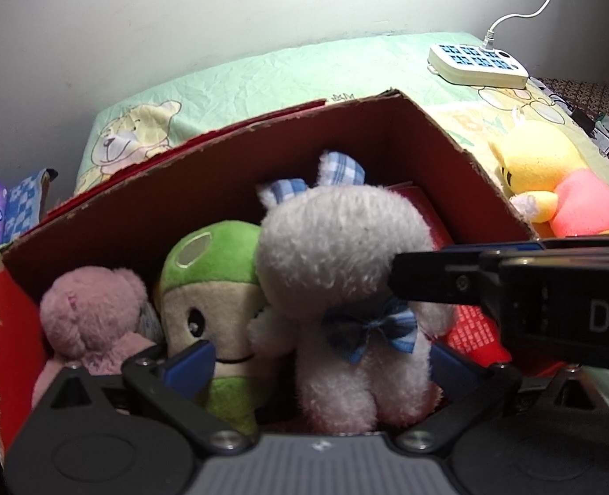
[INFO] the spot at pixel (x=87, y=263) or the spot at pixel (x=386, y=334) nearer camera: spot at pixel (x=386, y=334)
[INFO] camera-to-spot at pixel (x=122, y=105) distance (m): 0.441
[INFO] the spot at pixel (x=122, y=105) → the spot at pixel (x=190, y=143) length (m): 0.401
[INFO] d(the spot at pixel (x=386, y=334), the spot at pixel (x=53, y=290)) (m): 0.172
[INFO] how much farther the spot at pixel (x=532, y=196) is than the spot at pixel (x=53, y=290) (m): 0.072
